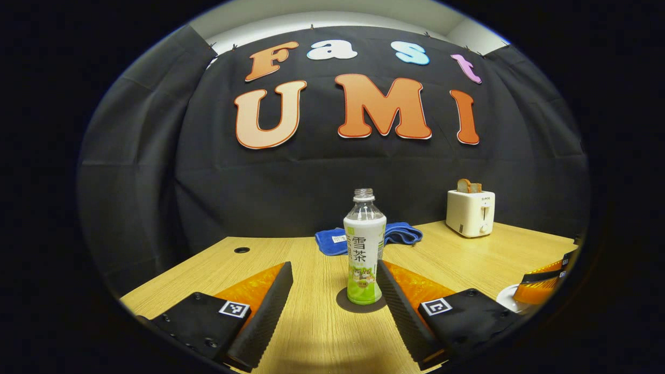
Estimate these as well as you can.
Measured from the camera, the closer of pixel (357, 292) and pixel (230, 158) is pixel (357, 292).
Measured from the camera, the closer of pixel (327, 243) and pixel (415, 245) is pixel (415, 245).
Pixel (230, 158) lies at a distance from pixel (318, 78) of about 49.8 cm.
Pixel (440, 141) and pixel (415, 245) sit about 45.1 cm from each other.
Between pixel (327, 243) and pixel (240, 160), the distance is 45.2 cm.
